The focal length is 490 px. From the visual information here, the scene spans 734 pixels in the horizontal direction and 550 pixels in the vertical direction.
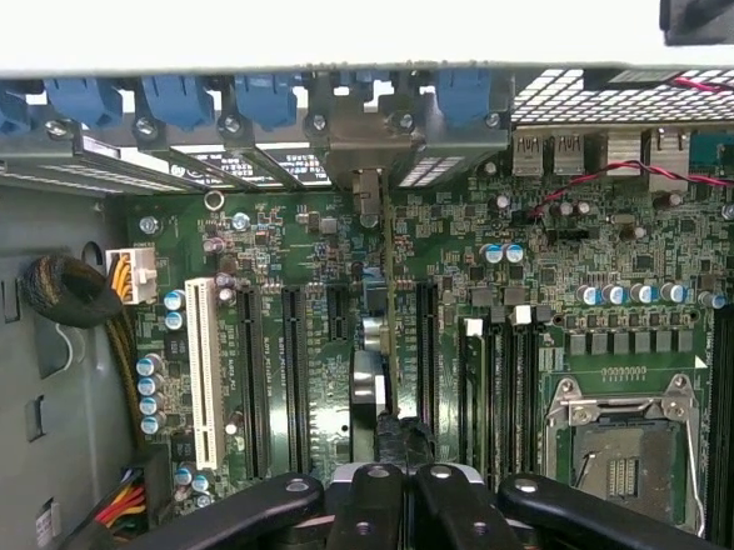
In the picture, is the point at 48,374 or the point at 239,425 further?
the point at 239,425

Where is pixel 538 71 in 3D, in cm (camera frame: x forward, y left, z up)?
(12.0, -4.2, 5.0)

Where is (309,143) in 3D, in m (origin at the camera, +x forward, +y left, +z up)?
(0.120, 0.014, 0.032)

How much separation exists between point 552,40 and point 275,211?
166mm

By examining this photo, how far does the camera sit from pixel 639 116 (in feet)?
0.59

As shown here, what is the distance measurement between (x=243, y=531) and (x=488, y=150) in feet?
0.32

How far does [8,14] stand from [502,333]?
0.20 meters

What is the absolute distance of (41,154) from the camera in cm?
11.7

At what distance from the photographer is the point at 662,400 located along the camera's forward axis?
0.23 meters

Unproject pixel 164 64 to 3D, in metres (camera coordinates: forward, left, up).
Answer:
(0.076, 0.031, 0.032)

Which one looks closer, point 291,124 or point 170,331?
point 291,124

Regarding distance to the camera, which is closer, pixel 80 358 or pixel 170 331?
pixel 80 358

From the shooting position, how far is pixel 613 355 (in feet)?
0.76

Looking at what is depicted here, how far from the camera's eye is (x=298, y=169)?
174mm

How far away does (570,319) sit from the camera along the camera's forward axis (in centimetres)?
23.0

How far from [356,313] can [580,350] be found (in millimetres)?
108

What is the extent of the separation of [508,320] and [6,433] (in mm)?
191

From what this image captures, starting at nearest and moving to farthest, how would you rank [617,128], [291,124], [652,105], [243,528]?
1. [243,528]
2. [291,124]
3. [652,105]
4. [617,128]

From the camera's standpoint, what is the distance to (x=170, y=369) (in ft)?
0.75

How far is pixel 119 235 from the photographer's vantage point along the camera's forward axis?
0.736ft

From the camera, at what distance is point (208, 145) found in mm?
121

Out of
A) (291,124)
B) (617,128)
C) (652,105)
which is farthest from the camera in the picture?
(617,128)

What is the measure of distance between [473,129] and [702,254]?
6.98 inches
